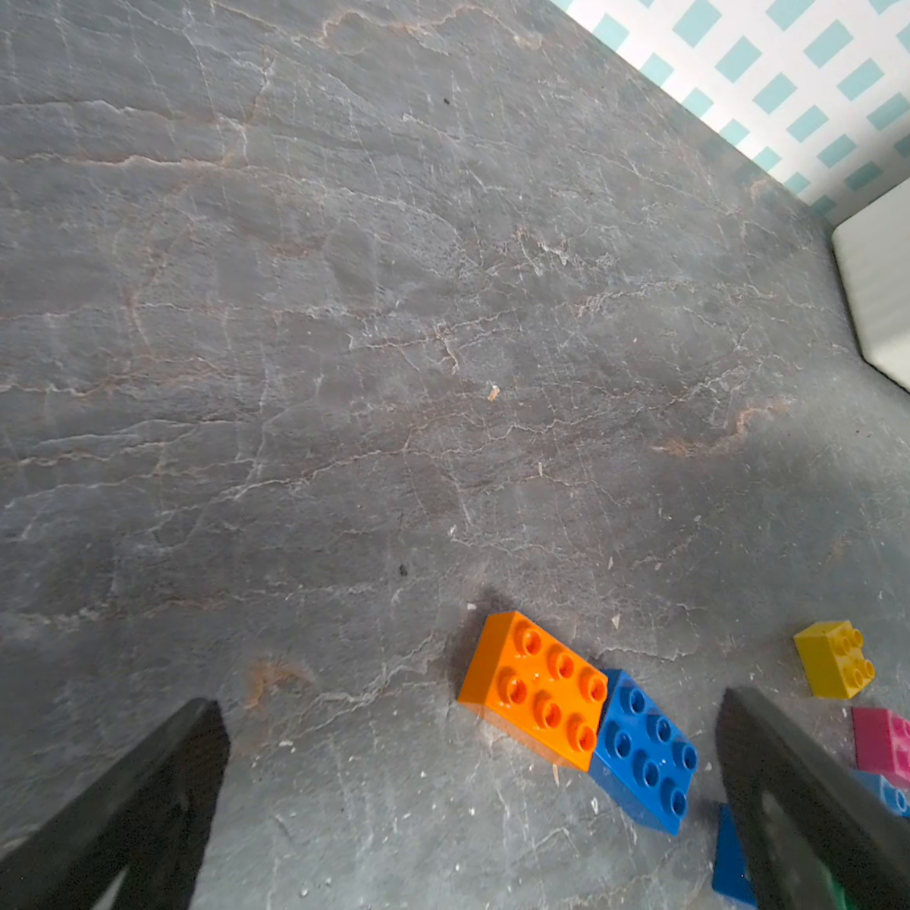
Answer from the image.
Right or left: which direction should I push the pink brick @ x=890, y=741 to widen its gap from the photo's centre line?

right

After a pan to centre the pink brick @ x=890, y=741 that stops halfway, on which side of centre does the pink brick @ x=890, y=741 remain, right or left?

right

